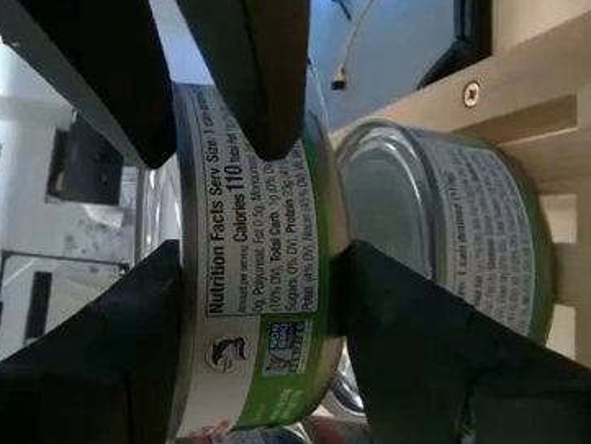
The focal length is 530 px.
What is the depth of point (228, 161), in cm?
9.9
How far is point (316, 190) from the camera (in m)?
0.101
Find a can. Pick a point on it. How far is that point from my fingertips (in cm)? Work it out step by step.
Where the fingertips would meet: pixel (268, 257), depth ≈ 11.0 cm
Can: pixel (441, 199), depth ≈ 12.8 cm
Forward = object depth − fingertip depth = 12.8 − 11.0 = 1.8 cm
Right of the fingertips ≈ 4.4 cm
Down from the fingertips ≈ -1.1 cm
Distance = √(forward² + right² + down²) = √(1.8² + 4.4² + (-1.1)²) = 4.9 cm
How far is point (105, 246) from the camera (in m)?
3.693
